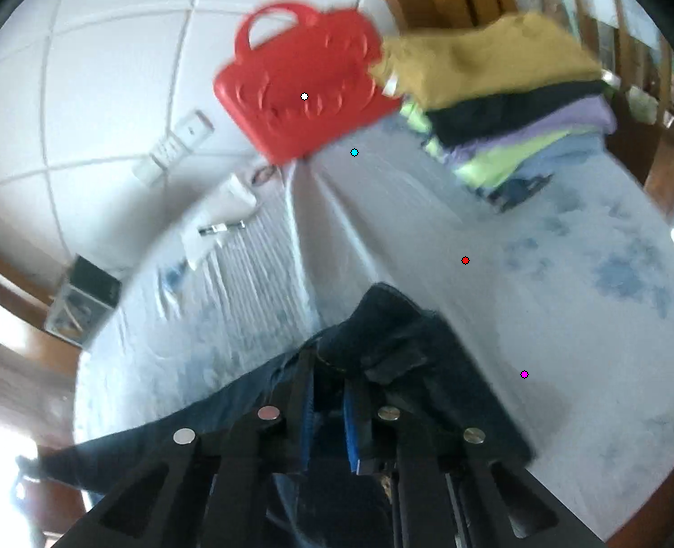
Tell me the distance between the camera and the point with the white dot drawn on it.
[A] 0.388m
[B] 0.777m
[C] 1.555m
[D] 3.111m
A
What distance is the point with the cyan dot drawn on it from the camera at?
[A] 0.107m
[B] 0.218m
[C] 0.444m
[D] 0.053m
C
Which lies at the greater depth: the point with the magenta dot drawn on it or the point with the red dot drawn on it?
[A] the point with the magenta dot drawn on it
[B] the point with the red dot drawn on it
B
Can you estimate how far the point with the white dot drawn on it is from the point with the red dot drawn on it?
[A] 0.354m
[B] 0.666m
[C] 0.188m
A
